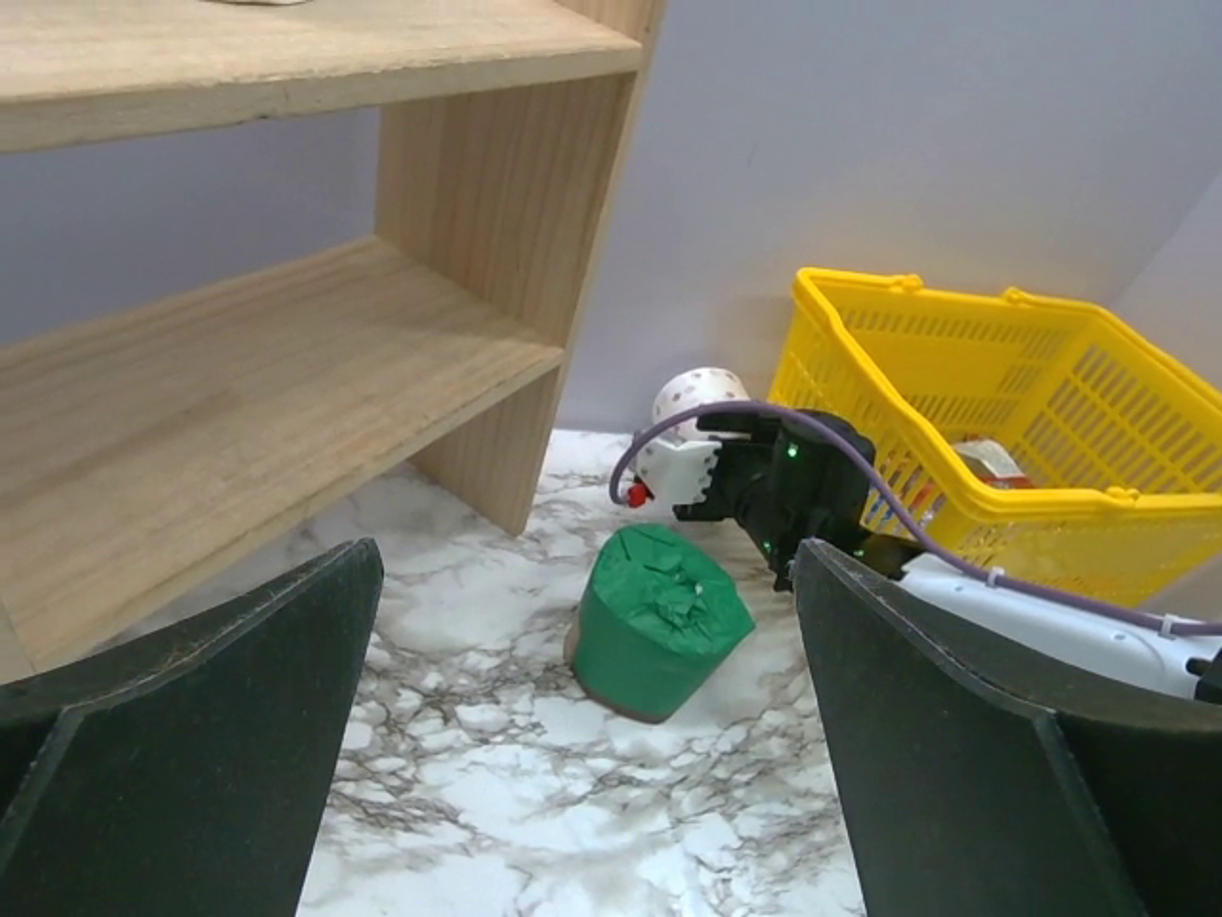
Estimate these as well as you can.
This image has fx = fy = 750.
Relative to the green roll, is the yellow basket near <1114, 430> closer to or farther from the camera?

Farther

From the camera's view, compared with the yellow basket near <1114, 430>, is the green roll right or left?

Left

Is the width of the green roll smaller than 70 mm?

No

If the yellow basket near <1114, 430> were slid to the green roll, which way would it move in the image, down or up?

Down

